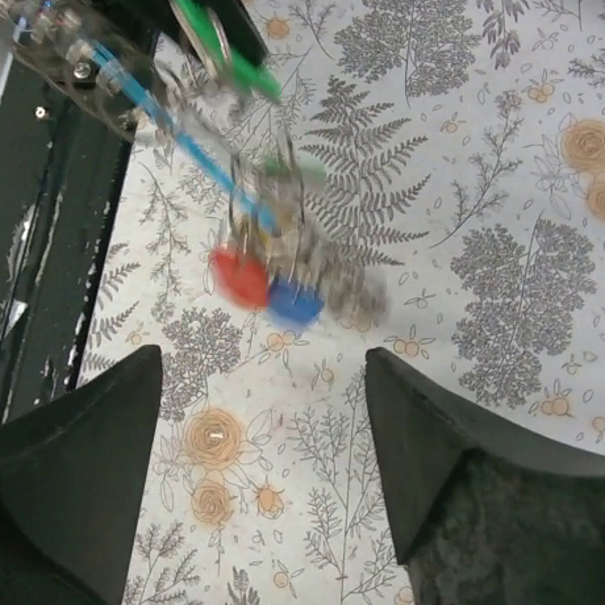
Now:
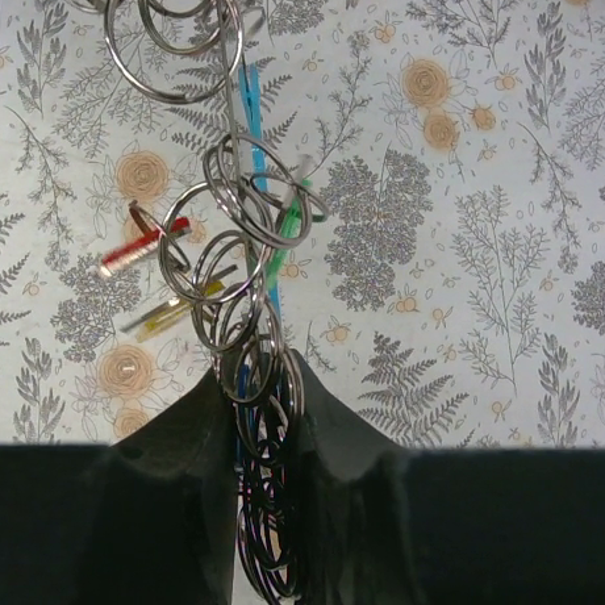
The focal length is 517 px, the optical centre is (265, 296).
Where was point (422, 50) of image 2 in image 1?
[588, 110]
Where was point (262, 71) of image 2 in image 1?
[395, 133]
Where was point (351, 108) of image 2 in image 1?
[496, 172]
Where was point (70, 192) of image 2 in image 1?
[185, 246]
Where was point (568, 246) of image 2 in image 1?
out of view
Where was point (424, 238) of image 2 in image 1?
[583, 326]
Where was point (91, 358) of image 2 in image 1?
[180, 418]
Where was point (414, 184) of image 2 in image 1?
[572, 260]
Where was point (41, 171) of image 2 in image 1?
[161, 224]
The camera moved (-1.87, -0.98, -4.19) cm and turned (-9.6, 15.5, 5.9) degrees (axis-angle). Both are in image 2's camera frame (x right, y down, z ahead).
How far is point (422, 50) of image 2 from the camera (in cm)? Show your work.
Same point in image 1: (588, 110)
Lens distortion: small
Corrected for the turn = (588, 110) rotated by (9.6, -15.5, -5.9) degrees = (412, 9)
Shift in y = 9 - 50 = -41 px
Pixels from centre = 9 - 296 = -287 px
Depth = (focal length * move down - pixels from centre * move ahead) / shift = (517 * (-0.98) - (-287) * (-4.19)) / (-41) = (-506.66 - 1202.53) / (-41) = -1709.19 / (-41) = 41.7 cm
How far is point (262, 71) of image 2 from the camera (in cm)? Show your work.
Same point in image 1: (395, 133)
Lens distortion: small
Corrected for the turn = (395, 133) rotated by (9.6, -15.5, -5.9) degrees = (234, 31)
Shift in y = 31 - 71 = -40 px
Pixels from centre = 31 - 296 = -265 px
Depth = (focal length * move down - pixels from centre * move ahead) / shift = (517 * (-0.98) - (-265) * (-4.19)) / (-40) = (-506.66 - 1110.35) / (-40) = -1617.01 / (-40) = 40.4 cm
